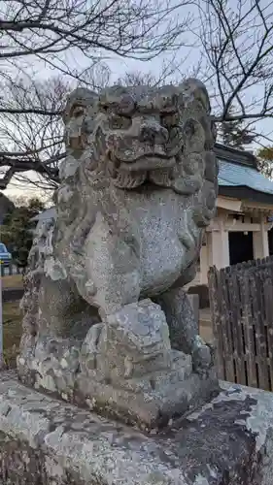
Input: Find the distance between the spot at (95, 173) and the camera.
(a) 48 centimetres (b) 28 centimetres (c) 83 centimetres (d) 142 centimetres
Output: d
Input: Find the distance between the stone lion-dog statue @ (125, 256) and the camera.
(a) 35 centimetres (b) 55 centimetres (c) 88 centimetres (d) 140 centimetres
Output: d
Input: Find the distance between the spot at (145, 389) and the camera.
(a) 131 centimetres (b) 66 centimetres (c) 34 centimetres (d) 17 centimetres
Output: a
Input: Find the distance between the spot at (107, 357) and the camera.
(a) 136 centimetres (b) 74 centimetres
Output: a
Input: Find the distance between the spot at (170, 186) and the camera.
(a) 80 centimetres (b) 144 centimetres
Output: b
